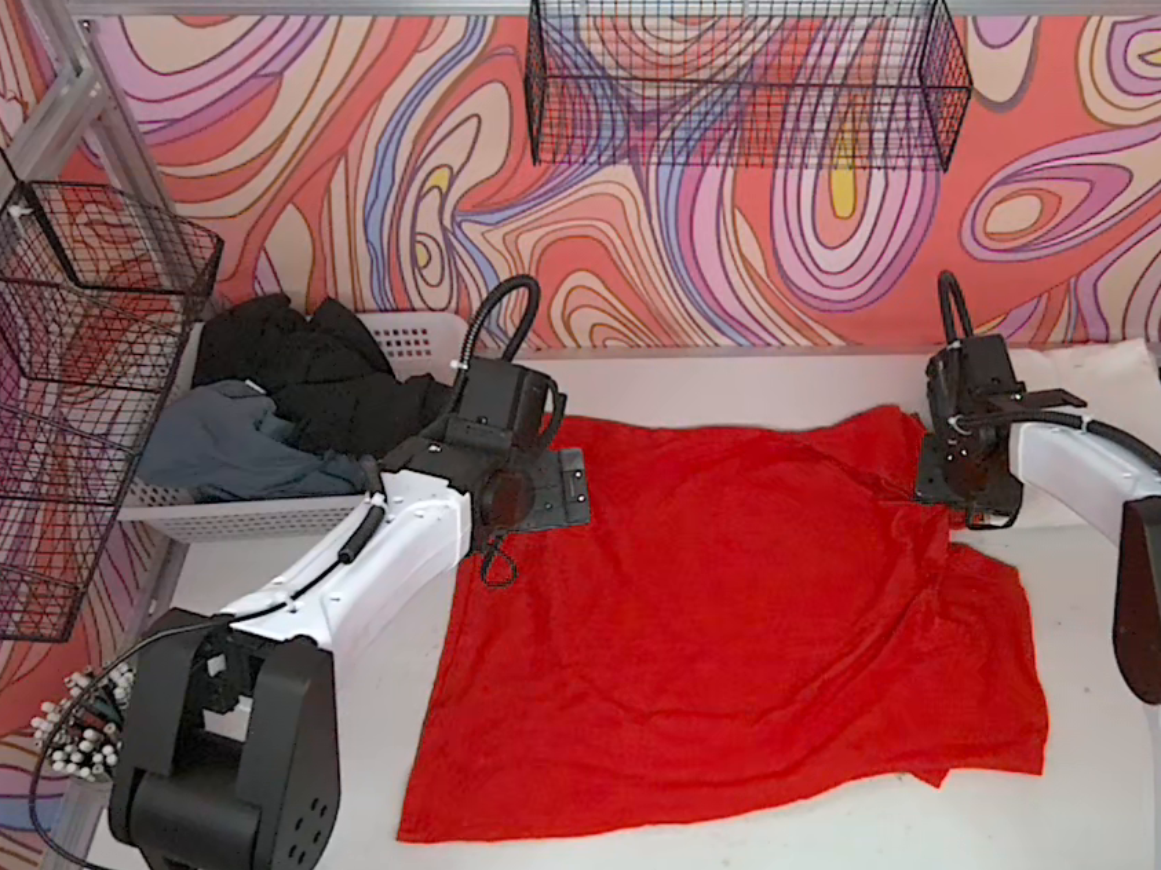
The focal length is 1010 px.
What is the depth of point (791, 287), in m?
1.227
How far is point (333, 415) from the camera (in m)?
1.005
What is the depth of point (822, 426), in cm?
116.6
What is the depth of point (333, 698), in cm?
50.2
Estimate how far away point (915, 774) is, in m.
0.893
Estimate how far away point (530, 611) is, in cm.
100.6
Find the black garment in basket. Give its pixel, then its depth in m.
(328, 375), 1.079 m
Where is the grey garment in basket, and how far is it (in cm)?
(223, 443), 101.0 cm
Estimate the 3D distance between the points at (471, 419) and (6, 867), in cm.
56.7
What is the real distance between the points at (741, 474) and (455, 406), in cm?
42.9
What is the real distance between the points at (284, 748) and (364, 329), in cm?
73.5
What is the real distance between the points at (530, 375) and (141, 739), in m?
0.369
